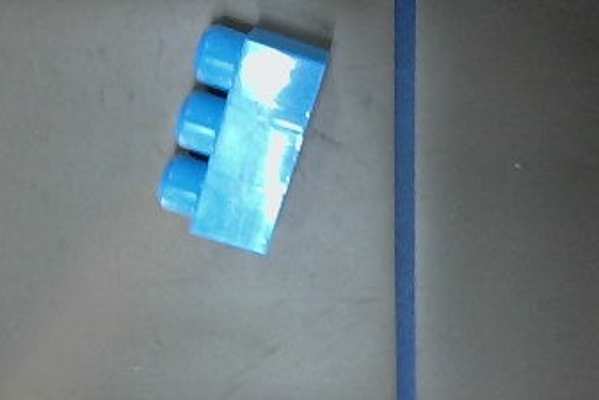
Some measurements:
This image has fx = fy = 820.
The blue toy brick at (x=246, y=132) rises 3.0 centimeters from the table.
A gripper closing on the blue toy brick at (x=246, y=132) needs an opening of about 5.8 centimeters.
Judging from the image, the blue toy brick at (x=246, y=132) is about 9.9 centimeters long.
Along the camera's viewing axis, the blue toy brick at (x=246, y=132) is 37.0 centimeters out.
